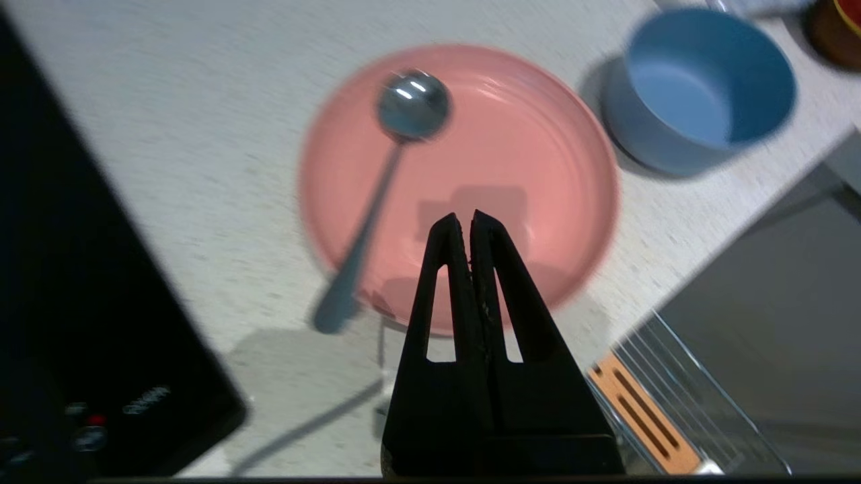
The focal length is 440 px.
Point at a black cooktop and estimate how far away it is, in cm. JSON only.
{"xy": [81, 302], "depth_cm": 25.9}
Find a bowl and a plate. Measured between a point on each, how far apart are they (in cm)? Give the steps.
Bowl: at (706, 87), depth ≈ 31.7 cm
Plate: at (525, 154), depth ≈ 29.7 cm
Gap across the image ≈ 14.9 cm
Depth gap = 31.7 - 29.7 = 2.0 cm
Straight-line distance = sqrt(gap across the image^2 + depth gap^2) = sqrt(14.9^2 + 2.0^2) = 15.0 cm
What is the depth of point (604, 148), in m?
0.274
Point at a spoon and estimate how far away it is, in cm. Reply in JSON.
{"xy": [397, 148], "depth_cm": 29.8}
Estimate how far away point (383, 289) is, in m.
0.260
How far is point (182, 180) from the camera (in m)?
0.291
